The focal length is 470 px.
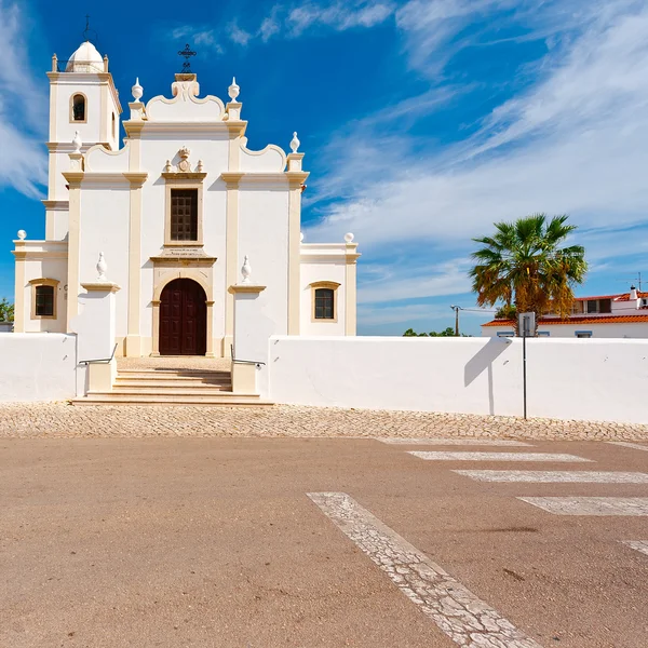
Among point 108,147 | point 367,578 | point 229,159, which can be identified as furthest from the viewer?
point 108,147

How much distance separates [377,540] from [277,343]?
7.67m

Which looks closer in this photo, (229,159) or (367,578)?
(367,578)

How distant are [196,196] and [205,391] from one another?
33.7ft

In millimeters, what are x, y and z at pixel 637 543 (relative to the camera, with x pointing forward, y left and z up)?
(3650, -2444, -1712)

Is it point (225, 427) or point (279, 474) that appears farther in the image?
point (225, 427)

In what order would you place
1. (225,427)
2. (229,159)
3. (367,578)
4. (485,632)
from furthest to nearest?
(229,159)
(225,427)
(367,578)
(485,632)

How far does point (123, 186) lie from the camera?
1825 centimetres

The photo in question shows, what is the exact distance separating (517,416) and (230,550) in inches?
343

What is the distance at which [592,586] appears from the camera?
2.96 m

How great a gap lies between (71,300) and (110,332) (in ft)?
27.4

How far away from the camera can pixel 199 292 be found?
18375 millimetres

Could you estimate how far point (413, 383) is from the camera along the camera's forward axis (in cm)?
1077

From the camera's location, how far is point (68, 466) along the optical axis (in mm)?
5664

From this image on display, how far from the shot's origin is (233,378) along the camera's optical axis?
431 inches

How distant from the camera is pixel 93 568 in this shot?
3.09 m

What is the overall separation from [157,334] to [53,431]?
34.0 ft

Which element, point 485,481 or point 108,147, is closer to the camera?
point 485,481

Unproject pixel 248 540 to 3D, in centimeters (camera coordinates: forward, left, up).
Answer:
(355, 57, -164)

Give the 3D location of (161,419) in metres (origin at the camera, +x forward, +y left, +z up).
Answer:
(8.96, 3.11, -1.83)

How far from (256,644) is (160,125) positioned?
1956cm

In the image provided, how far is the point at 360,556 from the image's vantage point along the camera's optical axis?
3.32 m

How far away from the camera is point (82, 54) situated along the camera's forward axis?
2617 centimetres
